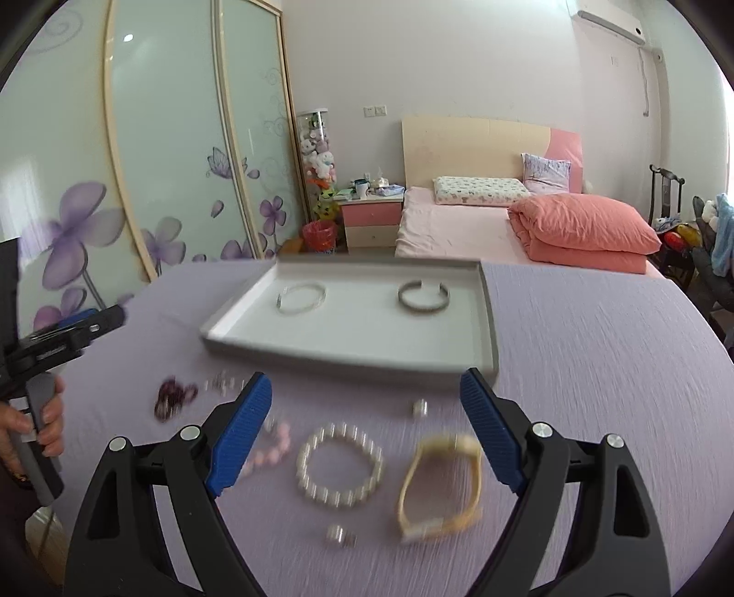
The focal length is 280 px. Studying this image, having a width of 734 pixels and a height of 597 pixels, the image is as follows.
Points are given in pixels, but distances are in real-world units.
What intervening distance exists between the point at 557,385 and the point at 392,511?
190 millimetres

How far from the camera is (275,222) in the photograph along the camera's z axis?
1899 mm

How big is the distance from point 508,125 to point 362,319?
2128mm

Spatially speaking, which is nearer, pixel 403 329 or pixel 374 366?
pixel 374 366

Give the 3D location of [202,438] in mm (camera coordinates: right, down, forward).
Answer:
(-49, 42, 66)

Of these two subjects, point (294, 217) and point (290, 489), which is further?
point (294, 217)

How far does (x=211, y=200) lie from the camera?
1.277 metres

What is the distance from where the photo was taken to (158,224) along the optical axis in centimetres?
95.6

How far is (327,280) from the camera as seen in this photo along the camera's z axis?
423mm

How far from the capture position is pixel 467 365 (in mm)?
258

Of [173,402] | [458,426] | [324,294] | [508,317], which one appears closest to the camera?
[458,426]

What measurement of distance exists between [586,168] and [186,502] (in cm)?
272.7

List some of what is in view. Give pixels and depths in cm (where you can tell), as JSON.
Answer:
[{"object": "pale silver bangle", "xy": [301, 299]}, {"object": "darker open cuff", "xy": [423, 297], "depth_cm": 36.0}]

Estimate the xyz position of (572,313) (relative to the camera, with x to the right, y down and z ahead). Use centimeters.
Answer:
(27.0, 2.1, 29.8)

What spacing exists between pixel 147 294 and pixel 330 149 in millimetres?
1992

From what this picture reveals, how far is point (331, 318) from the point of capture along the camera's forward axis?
34.7cm

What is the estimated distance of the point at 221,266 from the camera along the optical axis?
0.530 m

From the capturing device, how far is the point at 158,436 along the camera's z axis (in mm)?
205
